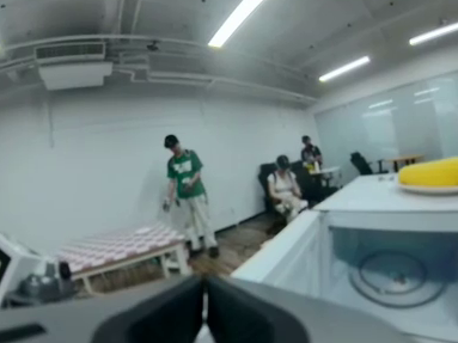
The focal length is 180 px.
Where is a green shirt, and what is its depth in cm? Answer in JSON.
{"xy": [182, 167], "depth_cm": 250.2}
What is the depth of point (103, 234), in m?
1.611
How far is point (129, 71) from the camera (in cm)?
225.7
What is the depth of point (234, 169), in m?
3.604
